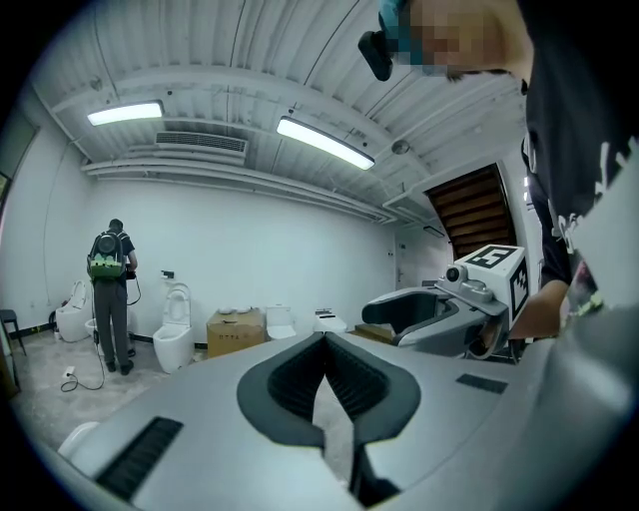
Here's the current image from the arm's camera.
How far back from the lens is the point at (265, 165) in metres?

2.2 metres.

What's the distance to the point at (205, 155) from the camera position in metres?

1.5 metres.

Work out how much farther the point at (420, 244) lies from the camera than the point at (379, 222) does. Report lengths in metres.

1.0 metres.

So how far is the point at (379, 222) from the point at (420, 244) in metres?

2.2 metres.

